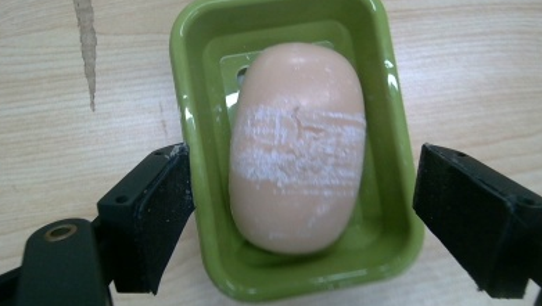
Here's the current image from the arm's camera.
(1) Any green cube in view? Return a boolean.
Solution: false
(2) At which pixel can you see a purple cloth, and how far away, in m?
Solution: The camera can't see the purple cloth from here.
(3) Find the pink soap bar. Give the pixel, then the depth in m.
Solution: (297,147), 0.122 metres
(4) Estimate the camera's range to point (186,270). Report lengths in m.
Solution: 0.155 metres
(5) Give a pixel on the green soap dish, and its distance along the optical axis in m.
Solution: (388,157), 0.133 metres
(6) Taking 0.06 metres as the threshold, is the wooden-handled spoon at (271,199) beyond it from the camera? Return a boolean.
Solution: I don't see any wooden-handled spoon in this image.
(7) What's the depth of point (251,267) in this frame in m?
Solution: 0.134 metres
